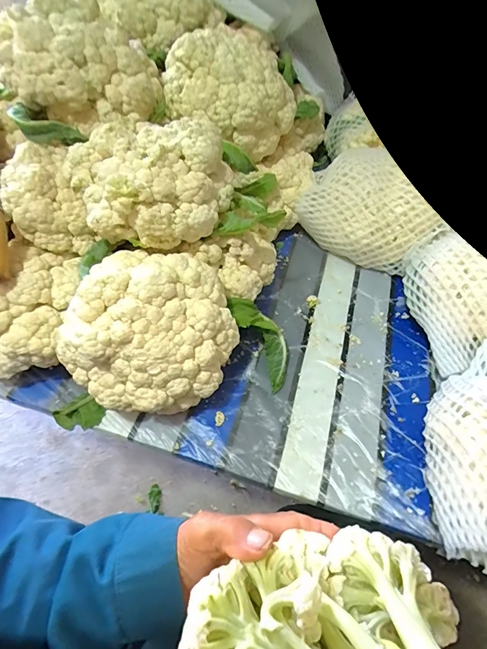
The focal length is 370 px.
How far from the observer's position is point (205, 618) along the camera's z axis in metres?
0.200

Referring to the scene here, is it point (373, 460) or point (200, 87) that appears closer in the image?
point (373, 460)

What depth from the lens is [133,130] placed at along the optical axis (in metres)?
0.440

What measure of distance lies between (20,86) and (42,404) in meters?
0.369

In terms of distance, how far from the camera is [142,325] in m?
0.363

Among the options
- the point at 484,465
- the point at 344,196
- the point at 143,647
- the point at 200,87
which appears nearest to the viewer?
the point at 143,647

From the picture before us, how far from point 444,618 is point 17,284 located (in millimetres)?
479

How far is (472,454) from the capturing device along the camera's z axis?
340mm

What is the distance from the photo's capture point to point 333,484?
40.4 centimetres

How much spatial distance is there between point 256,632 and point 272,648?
11 mm

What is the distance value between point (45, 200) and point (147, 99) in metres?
0.183

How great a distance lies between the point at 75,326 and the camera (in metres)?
0.371

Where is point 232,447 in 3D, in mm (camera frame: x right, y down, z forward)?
(-13, 142, 427)

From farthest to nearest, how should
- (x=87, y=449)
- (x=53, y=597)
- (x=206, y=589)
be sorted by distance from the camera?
(x=87, y=449), (x=53, y=597), (x=206, y=589)

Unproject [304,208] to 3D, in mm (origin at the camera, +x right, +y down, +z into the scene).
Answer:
(95, -180, 569)

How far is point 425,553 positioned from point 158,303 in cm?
76.1

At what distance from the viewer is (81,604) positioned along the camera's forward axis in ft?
0.838

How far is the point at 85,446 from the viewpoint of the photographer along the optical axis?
830 mm

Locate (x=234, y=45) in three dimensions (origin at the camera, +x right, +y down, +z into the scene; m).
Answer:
(-0.012, -0.381, 0.503)

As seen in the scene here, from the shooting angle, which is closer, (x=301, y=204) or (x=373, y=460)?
(x=373, y=460)

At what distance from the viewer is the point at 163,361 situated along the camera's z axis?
0.369 m

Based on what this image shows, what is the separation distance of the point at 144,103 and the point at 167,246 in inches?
7.80

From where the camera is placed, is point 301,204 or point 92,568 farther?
point 301,204
